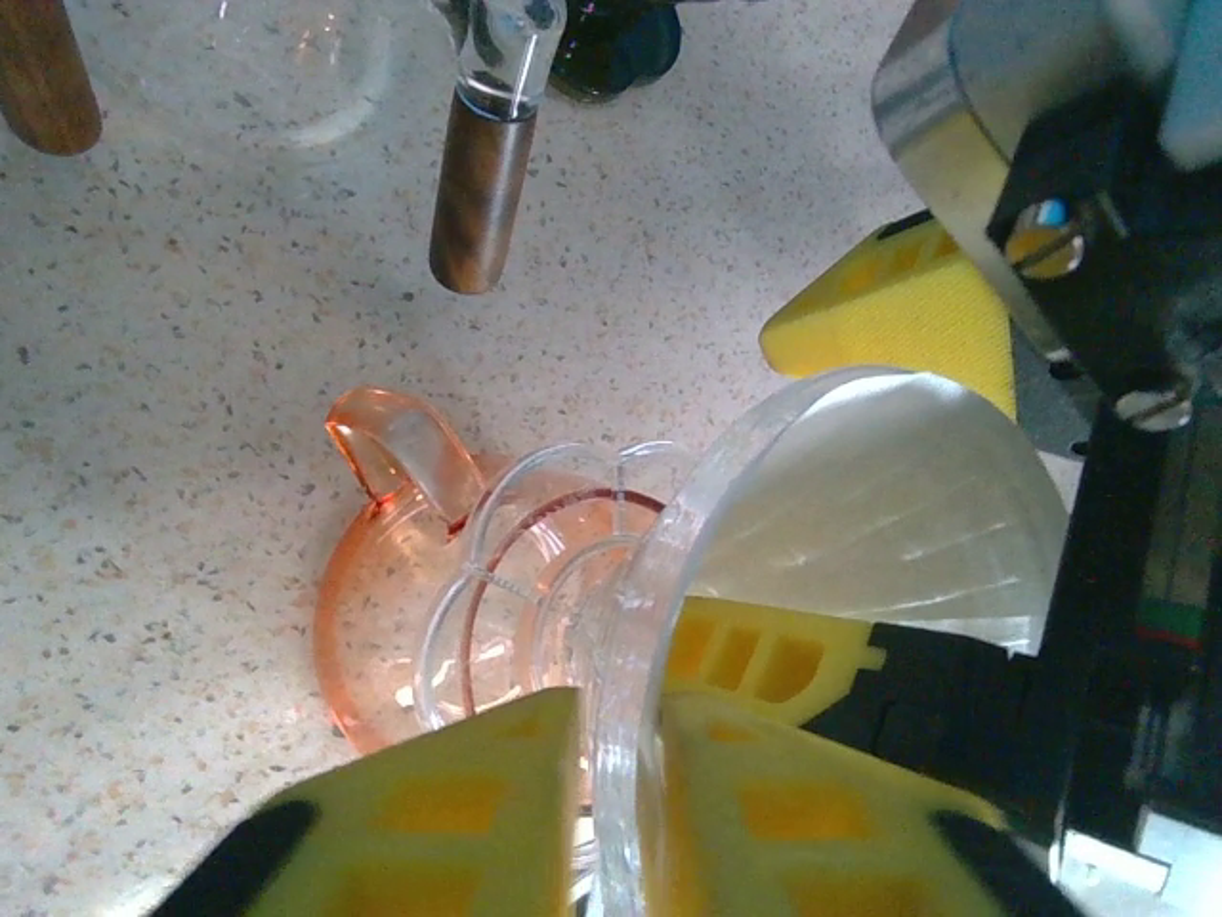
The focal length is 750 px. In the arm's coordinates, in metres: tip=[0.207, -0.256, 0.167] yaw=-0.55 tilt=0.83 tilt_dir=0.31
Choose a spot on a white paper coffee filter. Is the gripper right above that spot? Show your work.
White paper coffee filter: at (879, 507)
Spot straight below the gripper: (319, 625)
Error right in the image: about 0.062 m
Error up in the image: about 0.030 m
Image right, in the arm's axes = (cos(yaw), sin(yaw)) = (cos(-0.55), sin(-0.55)) = (0.853, -0.523)
Image up, in the arm's axes = (-sin(yaw), cos(yaw)) = (0.523, 0.853)
Move = error right * image right + error up * image up = 0.062 * (0.853, -0.523) + 0.030 * (0.523, 0.853) = (0.069, -0.007) m
New position = tip + move = (0.207, -0.256) + (0.069, -0.007) = (0.276, -0.263) m
Distance to move = sqrt(0.069^2 + (-0.007)^2) = 0.069 m
Lined up (within 0.02 m)? 0.069 >= 0.02, so no
